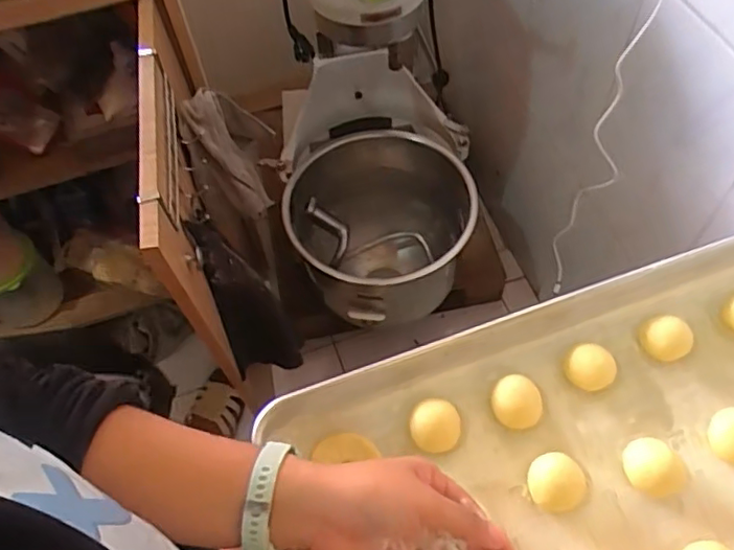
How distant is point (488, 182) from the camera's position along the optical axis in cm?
143.2

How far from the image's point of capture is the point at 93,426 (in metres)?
0.356

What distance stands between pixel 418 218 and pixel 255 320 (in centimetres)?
45.9

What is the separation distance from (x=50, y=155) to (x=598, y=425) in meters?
1.004

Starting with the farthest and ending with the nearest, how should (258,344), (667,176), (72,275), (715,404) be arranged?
(72,275) > (258,344) > (667,176) > (715,404)

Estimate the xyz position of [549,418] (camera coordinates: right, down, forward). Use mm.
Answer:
(160, 126, 548)

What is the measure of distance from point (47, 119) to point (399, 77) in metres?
0.656

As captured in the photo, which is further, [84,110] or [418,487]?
[84,110]

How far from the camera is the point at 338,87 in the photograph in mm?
1181

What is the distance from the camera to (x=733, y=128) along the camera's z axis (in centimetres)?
70.3

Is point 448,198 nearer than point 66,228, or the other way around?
point 448,198

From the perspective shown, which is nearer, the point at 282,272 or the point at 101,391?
the point at 101,391

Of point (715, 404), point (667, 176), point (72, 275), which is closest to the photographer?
point (715, 404)

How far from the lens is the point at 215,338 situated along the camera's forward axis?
78.4 cm

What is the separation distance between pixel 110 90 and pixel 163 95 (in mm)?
288

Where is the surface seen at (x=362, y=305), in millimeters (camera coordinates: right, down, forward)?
(-8, 53, 1061)

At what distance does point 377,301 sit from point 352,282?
0.207 feet

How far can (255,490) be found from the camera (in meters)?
0.355

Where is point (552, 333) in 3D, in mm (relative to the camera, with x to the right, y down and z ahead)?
(175, 55, 588)

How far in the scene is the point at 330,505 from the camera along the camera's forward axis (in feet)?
1.166

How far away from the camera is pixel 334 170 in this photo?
3.979 feet

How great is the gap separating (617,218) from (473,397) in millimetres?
462

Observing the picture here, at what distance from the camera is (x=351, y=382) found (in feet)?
1.817
